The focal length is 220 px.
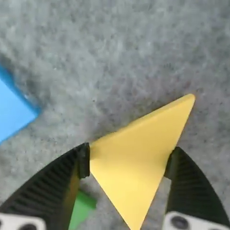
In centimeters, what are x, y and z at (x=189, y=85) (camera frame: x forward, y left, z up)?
(11.6, -3.8, 1.5)

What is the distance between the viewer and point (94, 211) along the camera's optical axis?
14.4 centimetres

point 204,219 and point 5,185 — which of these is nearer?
point 204,219

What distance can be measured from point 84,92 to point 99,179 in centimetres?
5.0

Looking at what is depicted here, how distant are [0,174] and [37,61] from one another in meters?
0.07

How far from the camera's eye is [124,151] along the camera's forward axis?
0.12m

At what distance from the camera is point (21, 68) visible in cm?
10.5

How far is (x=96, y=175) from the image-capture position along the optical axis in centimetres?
12.2

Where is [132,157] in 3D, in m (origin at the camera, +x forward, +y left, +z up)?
(0.118, -0.009, -0.023)

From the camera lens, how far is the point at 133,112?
11.9 centimetres

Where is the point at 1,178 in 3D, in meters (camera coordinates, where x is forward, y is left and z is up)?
(0.129, 0.069, -0.039)

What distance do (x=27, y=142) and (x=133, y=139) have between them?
6.0cm

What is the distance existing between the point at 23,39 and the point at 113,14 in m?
0.04

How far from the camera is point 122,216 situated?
13.6 cm

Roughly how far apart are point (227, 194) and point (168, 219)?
88 mm

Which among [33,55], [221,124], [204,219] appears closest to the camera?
[204,219]

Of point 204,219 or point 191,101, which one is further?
point 191,101

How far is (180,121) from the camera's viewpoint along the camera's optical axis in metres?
0.11

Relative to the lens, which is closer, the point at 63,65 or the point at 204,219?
the point at 204,219

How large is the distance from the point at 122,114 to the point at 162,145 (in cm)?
2.6

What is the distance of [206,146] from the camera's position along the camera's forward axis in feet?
0.43

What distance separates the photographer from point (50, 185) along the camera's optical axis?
8.9 cm

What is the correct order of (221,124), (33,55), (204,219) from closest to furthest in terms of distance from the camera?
(204,219)
(33,55)
(221,124)
